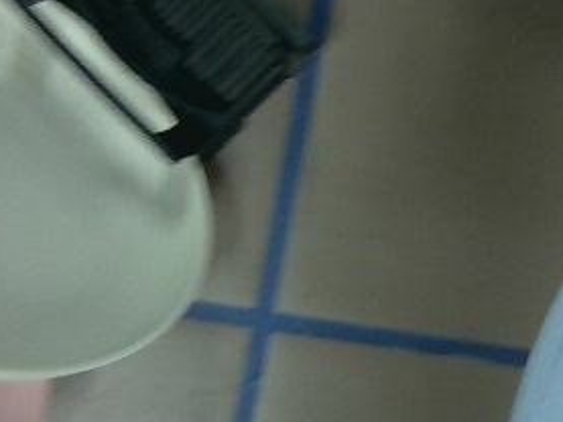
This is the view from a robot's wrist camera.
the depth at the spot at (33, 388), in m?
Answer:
0.429m.
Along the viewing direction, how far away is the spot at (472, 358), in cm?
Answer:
48.2cm.
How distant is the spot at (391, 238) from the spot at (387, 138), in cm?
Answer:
5.0cm.
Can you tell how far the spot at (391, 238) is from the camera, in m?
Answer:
0.475m.
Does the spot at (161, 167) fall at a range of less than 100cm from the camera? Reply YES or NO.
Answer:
YES.
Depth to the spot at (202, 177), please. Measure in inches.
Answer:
17.3in.
